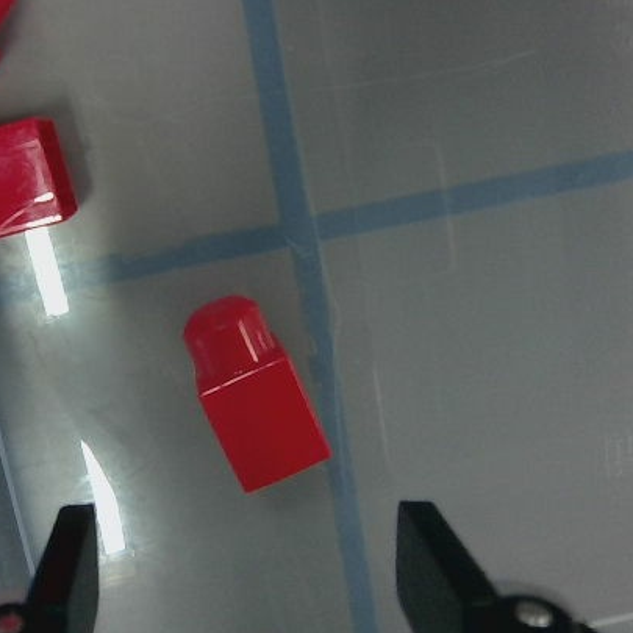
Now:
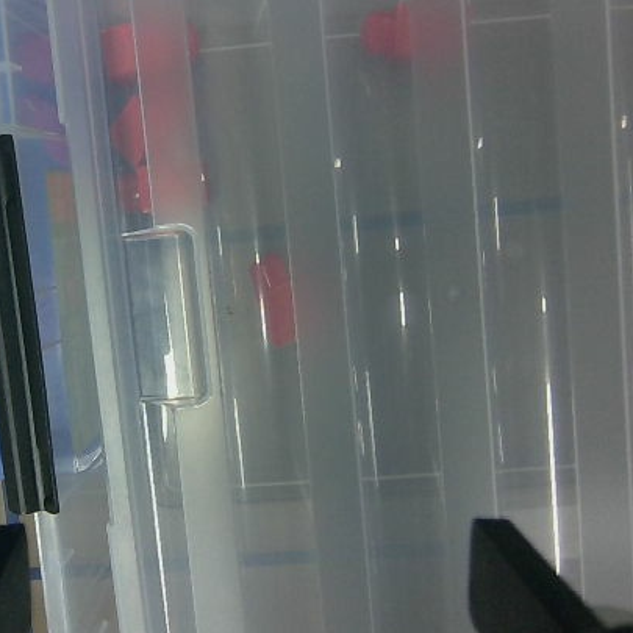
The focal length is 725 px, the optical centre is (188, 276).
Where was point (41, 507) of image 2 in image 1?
out of view
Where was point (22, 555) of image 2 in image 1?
on the gripper
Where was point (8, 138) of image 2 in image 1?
out of view
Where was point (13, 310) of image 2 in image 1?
out of view
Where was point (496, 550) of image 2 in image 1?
on the gripper
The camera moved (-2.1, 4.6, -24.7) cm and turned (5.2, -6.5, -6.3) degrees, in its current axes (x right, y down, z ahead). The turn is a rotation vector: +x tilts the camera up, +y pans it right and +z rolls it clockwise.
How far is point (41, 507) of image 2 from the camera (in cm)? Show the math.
In image 1: out of view, so can't triangulate
Depth ≈ 33.7 cm
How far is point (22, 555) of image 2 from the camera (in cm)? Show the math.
In image 1: it moves with the camera, so can't triangulate
Depth ≈ 14.2 cm
